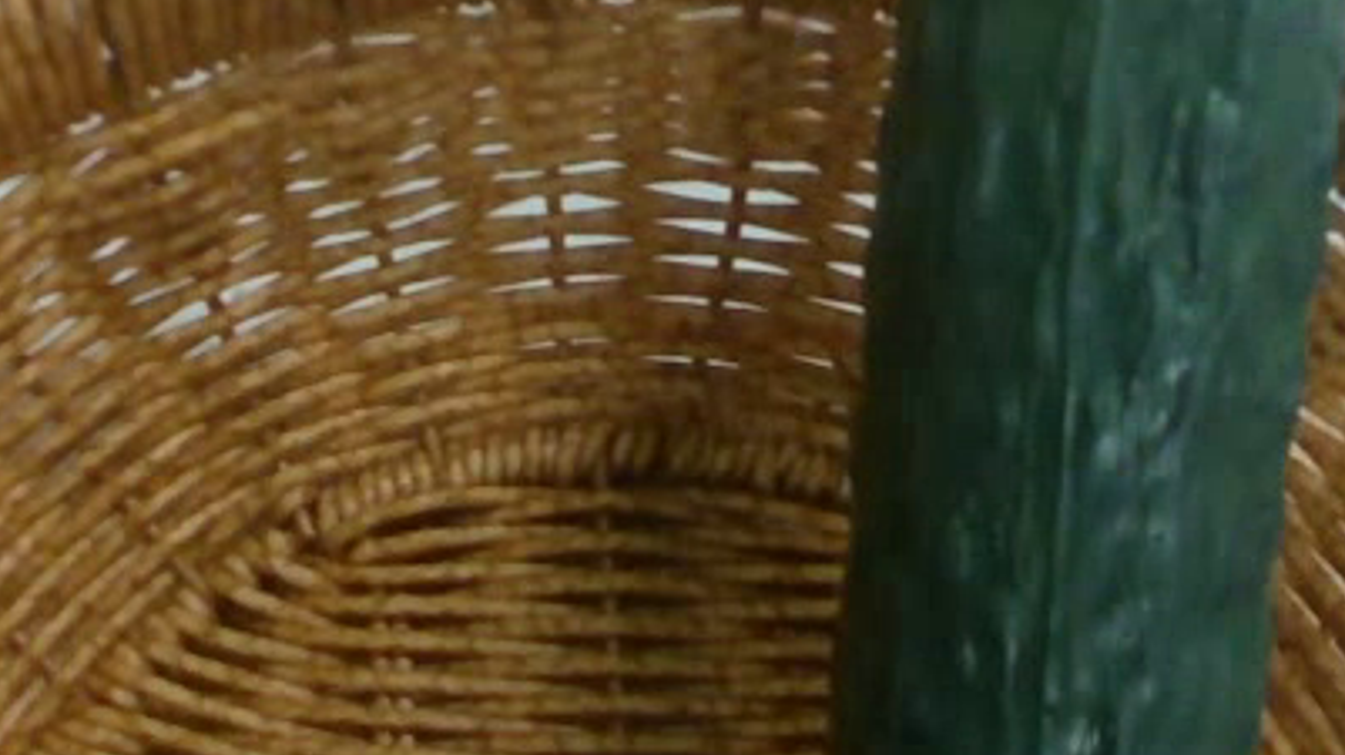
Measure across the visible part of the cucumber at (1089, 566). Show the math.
Real size ~ 3.6 cm
Edges: (852, 544), (1270, 584)
Size in pixels = sqrt((1270 - 852)**2 + (584 - 544)**2) = 420 px
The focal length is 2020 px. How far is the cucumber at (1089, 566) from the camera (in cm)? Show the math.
Distance = focal length * real size / size in pixels = 2020 * 3.6 / 420 = 17.3 cm
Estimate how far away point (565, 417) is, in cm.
26.5
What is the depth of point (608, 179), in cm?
24.6
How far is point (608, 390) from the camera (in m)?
0.26
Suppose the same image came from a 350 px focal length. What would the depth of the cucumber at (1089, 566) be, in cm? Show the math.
Distance = focal length * real size / size in pixels = 350 * 3.6 / 420 = 3.0 cm
